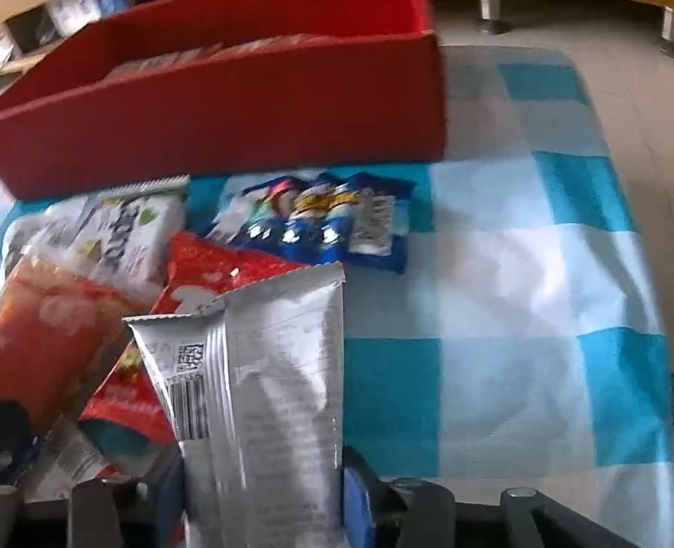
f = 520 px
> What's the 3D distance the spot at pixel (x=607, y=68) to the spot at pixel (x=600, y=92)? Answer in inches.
~3.9 in.
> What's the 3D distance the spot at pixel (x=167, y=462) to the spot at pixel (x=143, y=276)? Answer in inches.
~5.0 in.
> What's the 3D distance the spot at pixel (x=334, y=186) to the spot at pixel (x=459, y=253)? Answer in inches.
~2.6 in.
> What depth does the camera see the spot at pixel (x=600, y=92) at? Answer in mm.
~740 mm.
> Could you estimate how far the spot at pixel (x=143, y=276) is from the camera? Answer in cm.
~22.0 cm.
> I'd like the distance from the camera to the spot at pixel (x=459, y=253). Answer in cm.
~22.3 cm.
